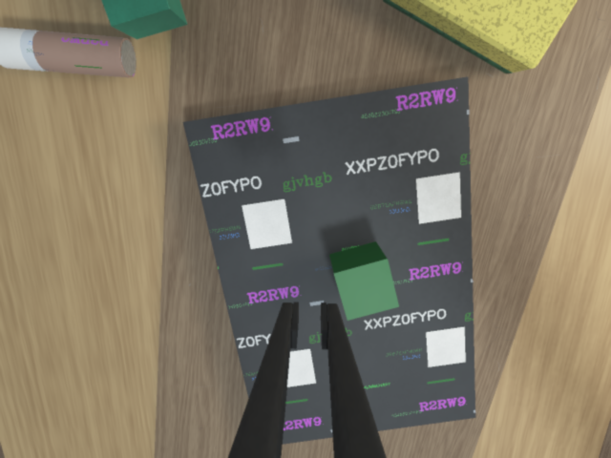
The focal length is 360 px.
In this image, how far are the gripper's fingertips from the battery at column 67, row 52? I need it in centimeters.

roughly 19.2 centimeters

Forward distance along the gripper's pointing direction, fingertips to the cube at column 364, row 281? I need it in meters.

roughly 0.064 meters

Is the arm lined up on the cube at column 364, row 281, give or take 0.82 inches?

no

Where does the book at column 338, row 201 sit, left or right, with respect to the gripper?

right

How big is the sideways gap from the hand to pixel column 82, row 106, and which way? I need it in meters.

left: 0.143 meters

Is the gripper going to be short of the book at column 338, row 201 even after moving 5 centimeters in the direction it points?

yes

